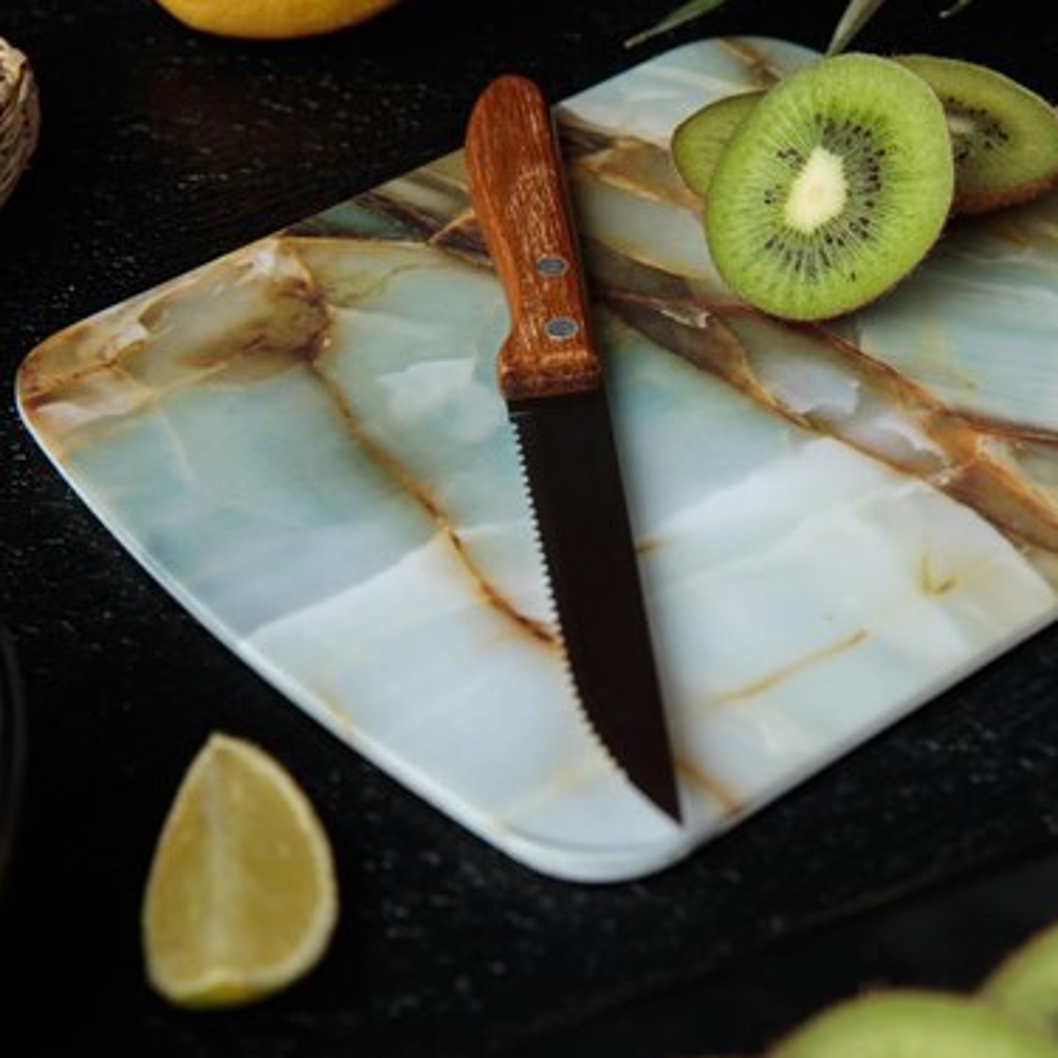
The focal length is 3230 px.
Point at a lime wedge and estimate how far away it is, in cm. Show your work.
Position in the image: (238, 881)
Edges: (221, 1005), (255, 746)
Size in pixels = √((255 - 221)² + (1005 - 746)²) = 261 px
True size ≈ 4.3 cm
Distance = focal length × true size / size in pixels = 3230 × 4.3 / 261 = 53.2 cm
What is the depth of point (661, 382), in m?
0.636
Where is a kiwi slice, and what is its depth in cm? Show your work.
Position in the image: (830, 187)
Edges: (746, 300), (915, 74)
Size in pixels = √((915 - 746)² + (300 - 74)²) = 282 px
True size ≈ 5.6 cm
Distance = focal length × true size / size in pixels = 3230 × 5.6 / 282 = 64.1 cm
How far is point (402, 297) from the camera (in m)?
0.658
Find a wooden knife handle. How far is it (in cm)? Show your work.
Position in the image: (531, 244)
Edges: (503, 77), (557, 393)
Size in pixels = √((557 - 503)² + (393 - 77)²) = 321 px
True size ≈ 6.5 cm
Distance = focal length × true size / size in pixels = 3230 × 6.5 / 321 = 65.4 cm
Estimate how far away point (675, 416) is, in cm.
62.8
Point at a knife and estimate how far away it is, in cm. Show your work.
Position in the image: (568, 430)
Edges: (500, 80), (675, 819)
Size in pixels = √((675 - 500)² + (819 - 80)²) = 759 px
True size ≈ 14.5 cm
Distance = focal length × true size / size in pixels = 3230 × 14.5 / 759 = 61.7 cm
